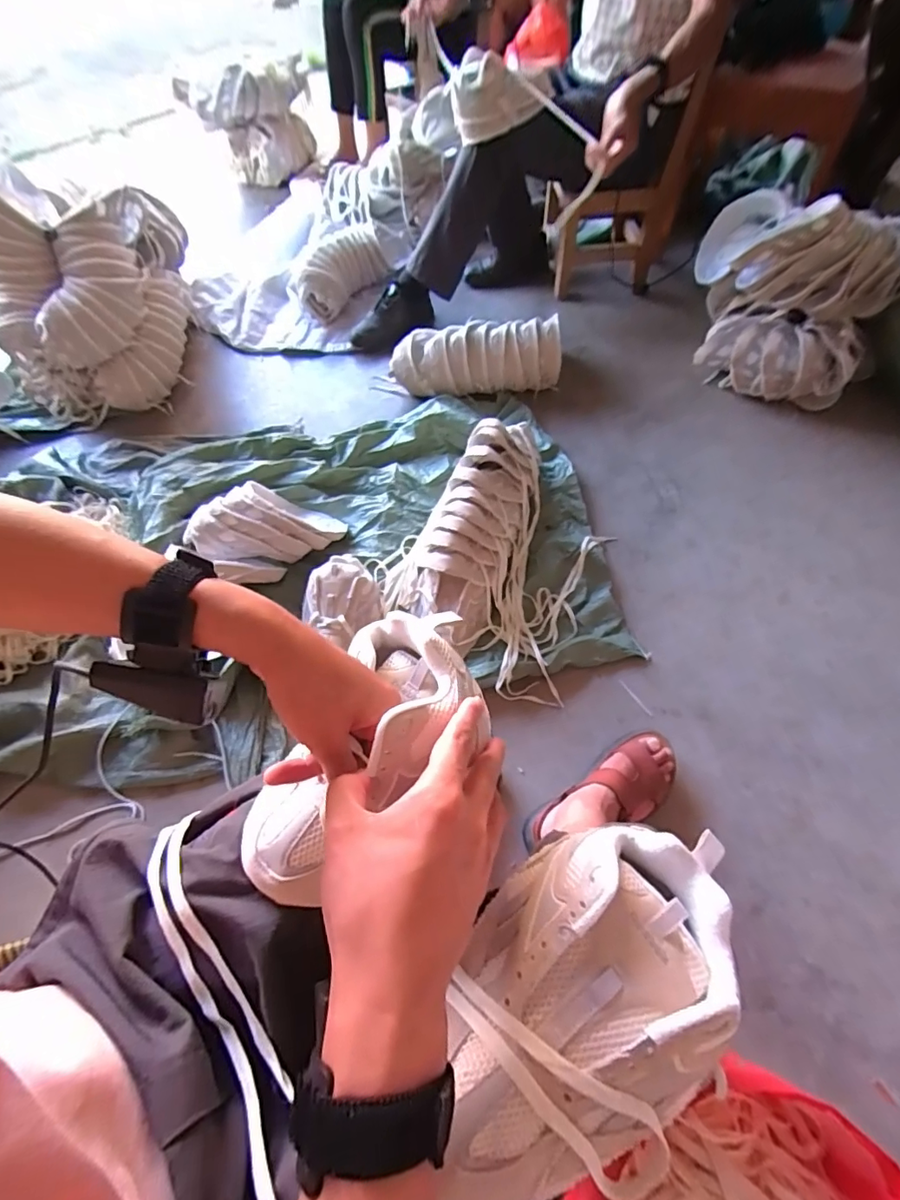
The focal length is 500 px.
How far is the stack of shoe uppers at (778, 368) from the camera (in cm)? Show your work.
Edges: (697, 349), (858, 371)
Real size ≈ 37.2 cm
Apparent size = √((858 − 697)² + (371 − 349)²) = 162 px
Distance from the camera = focal length × real size ÷ apparent size = 500 × 37.2 ÷ 162 = 114.8 cm
